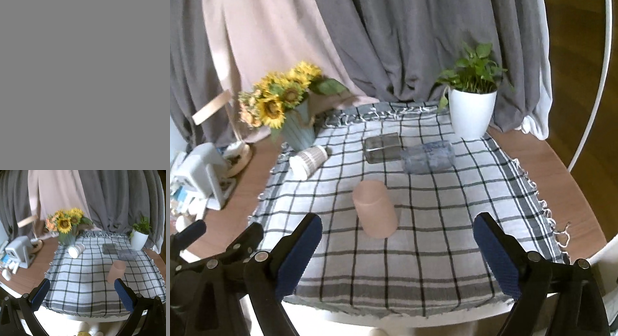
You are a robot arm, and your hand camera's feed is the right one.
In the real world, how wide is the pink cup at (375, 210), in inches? roughly 2.5 in
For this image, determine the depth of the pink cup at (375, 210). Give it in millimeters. roughly 313 mm
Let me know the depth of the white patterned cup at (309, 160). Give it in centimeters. roughly 49.5 cm
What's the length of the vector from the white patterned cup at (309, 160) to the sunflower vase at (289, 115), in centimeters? roughly 15.5 cm
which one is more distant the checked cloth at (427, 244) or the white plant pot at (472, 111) the white plant pot
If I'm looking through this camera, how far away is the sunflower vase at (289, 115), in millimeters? roughly 511 mm
